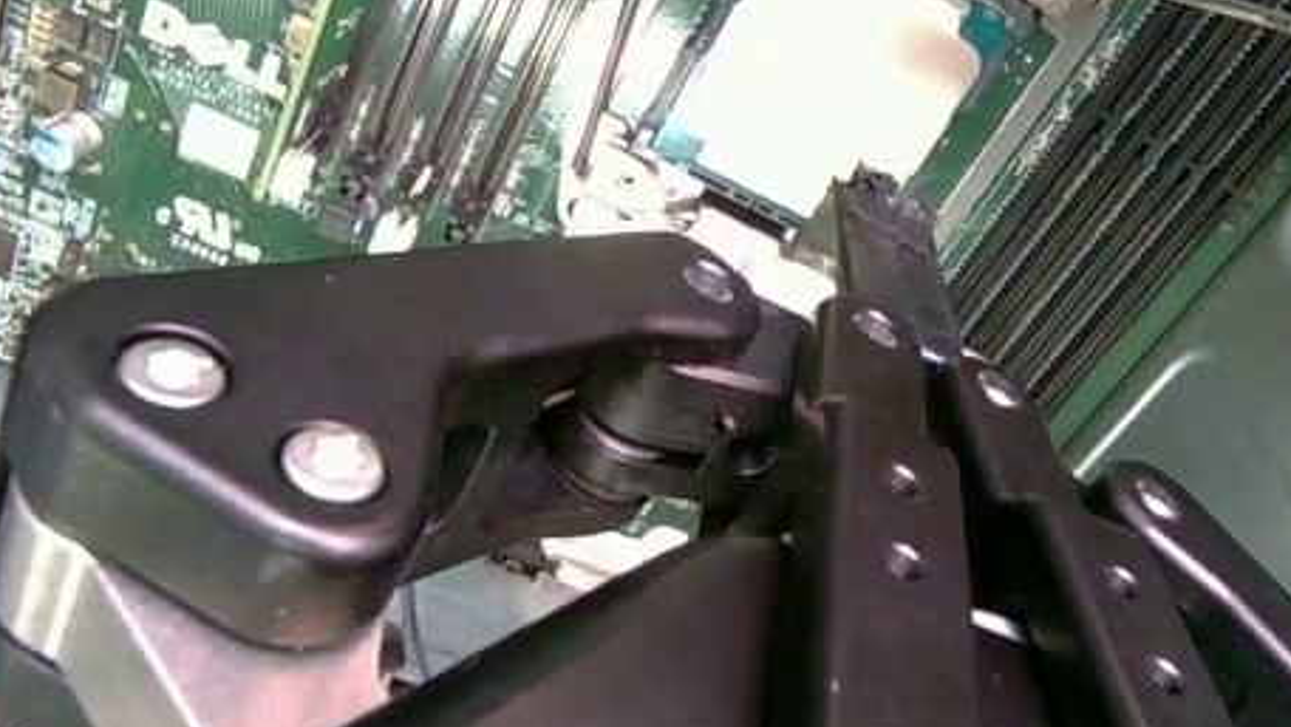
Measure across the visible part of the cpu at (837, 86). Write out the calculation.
Actual size: about 4.3 cm
Endpoints: (725, 21), (935, 144)
Apparent size = sqrt((935 - 725)^2 + (144 - 21)^2) = 243 px
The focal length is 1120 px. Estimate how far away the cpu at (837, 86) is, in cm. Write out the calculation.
Depth = focal length * actual size / apparent size = 1120 * 4.3 / 243 = 19.8 cm
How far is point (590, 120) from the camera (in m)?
0.206
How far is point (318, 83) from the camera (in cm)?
18.2
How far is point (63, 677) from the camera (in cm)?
7.4
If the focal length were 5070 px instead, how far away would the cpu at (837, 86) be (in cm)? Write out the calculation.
Depth = focal length * actual size / apparent size = 5070 * 4.3 / 243 = 89.7 cm
